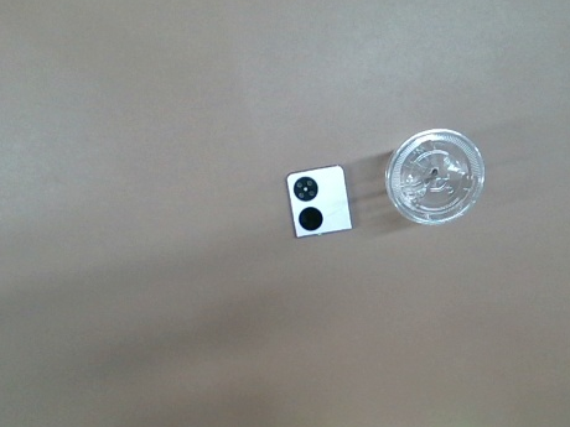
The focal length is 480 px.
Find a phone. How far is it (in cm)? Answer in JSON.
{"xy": [316, 203], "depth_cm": 63.7}
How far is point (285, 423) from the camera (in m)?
0.732
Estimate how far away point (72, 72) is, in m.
0.609
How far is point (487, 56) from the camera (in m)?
0.582
